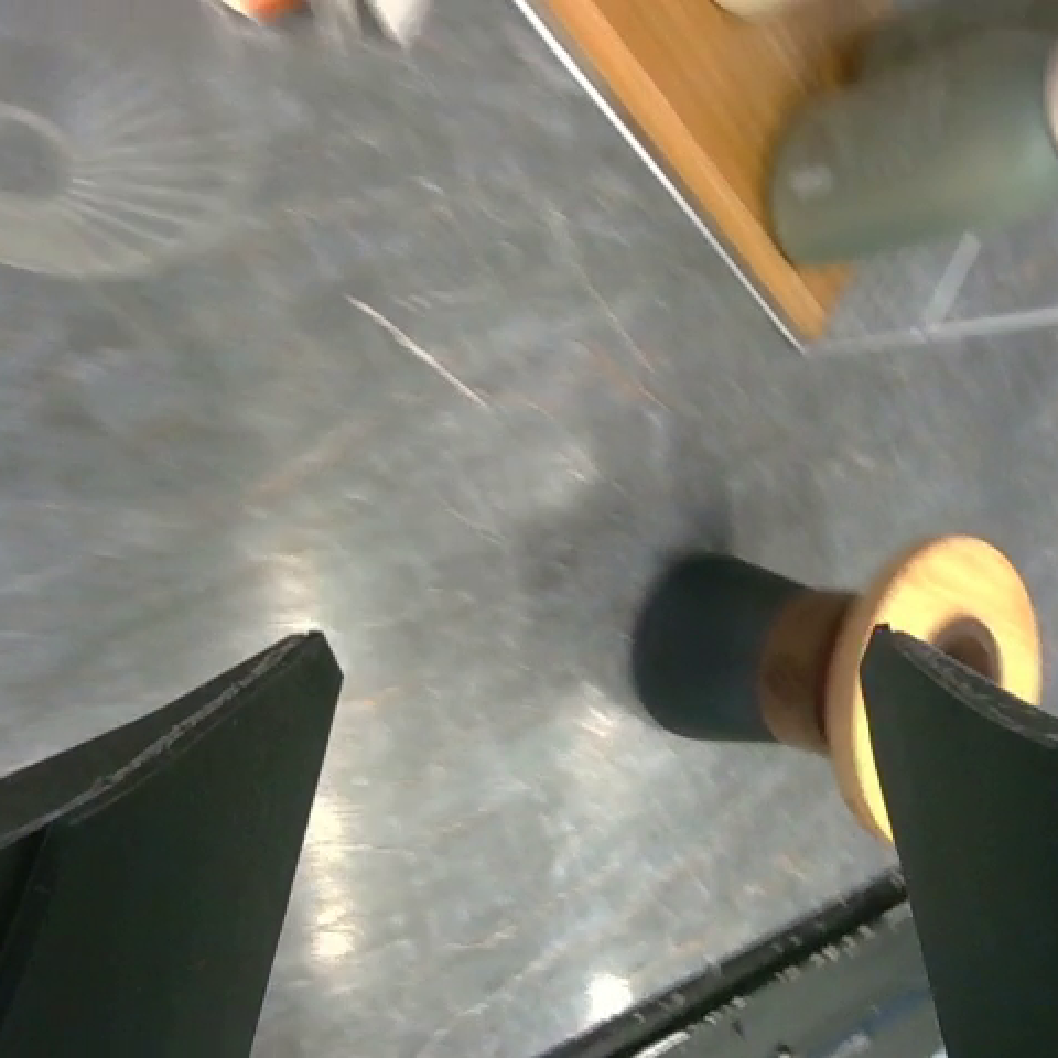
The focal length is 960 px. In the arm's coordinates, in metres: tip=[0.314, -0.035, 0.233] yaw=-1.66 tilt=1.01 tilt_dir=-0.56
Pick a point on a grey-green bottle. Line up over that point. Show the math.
Grey-green bottle: pixel (953, 144)
Going straight down, the gripper lands at: (222, 574)
Offset right in the image ≈ 0.256 m
Offset up in the image ≈ 0.170 m
Image right, in the arm's axes = (cos(yaw), sin(yaw)) = (cos(-1.66), sin(-1.66)) = (-0.089, -0.996)
Image up, in the arm's axes = (-sin(yaw), cos(yaw)) = (0.996, -0.089)
Move = offset right · image right + offset up · image up = 0.256 · (-0.089, -0.996) + 0.170 · (0.996, -0.089) = (0.147, -0.270) m
Goal = tip + move = (0.314, -0.035) + (0.147, -0.270) = (0.461, -0.305) m
Distance to move = √(0.147² + (-0.270)²) = 0.307 m
Lined up before the move (within 0.02 m)? 0.307 ≥ 0.02, so no
